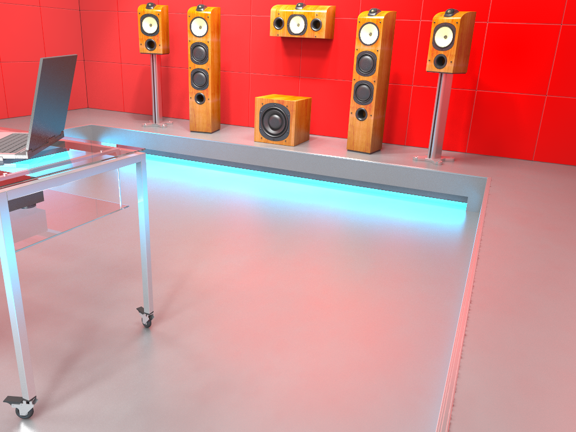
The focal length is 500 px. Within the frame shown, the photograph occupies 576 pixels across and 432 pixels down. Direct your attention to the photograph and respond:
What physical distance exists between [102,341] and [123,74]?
13.3 feet

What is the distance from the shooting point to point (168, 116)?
513cm

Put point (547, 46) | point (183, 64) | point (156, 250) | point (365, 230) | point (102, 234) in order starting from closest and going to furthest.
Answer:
point (156, 250) < point (102, 234) < point (365, 230) < point (547, 46) < point (183, 64)

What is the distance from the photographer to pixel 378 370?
1706 millimetres

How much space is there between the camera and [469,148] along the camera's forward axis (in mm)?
4067

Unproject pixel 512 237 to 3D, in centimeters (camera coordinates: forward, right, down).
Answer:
(228, 103, 10)

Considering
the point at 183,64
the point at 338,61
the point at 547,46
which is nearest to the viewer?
the point at 547,46

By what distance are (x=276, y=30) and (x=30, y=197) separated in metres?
3.04

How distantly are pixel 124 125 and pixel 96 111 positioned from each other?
0.95 metres

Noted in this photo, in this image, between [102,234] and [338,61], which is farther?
[338,61]

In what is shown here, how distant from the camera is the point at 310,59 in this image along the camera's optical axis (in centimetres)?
438

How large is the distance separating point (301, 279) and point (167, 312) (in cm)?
64

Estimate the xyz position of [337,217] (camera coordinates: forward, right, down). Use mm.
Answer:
(3180, 314, 13)

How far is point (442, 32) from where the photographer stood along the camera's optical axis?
11.2 ft

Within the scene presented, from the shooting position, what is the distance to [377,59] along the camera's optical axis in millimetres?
3627

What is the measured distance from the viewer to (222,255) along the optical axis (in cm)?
255

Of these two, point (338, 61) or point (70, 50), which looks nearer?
point (338, 61)

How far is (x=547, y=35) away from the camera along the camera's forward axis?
3634 mm

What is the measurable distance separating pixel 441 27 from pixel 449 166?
0.95 metres

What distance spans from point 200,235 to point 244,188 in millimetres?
1000

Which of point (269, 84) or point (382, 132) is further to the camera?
point (269, 84)

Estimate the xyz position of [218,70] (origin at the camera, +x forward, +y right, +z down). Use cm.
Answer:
(436, -61, -127)

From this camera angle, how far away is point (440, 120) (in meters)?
3.62
